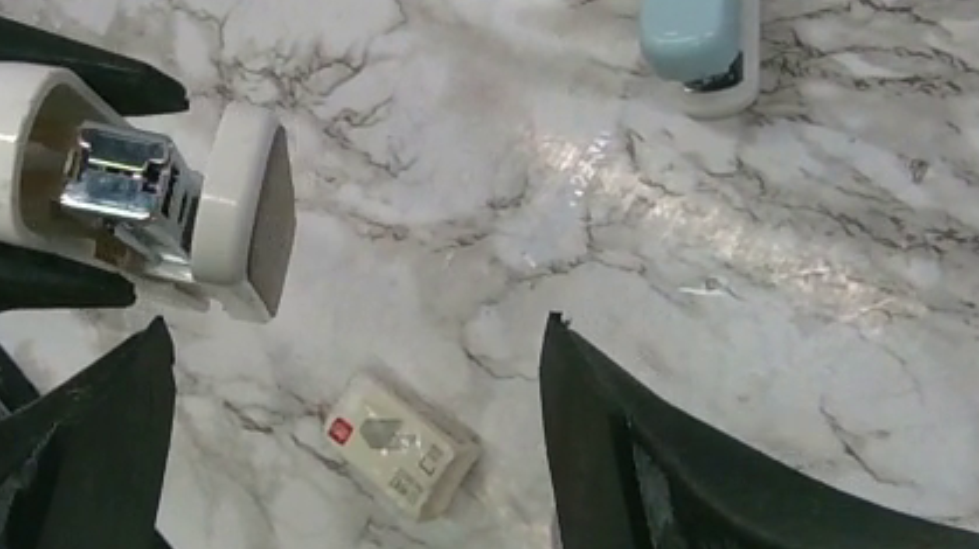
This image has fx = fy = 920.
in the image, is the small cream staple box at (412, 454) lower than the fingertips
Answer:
Yes.
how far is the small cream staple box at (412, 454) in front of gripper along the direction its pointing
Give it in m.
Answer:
The small cream staple box at (412, 454) is 0.070 meters ahead.
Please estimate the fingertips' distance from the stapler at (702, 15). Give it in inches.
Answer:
Something like 7.0 inches.
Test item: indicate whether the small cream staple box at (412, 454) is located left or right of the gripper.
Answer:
Right, I think.
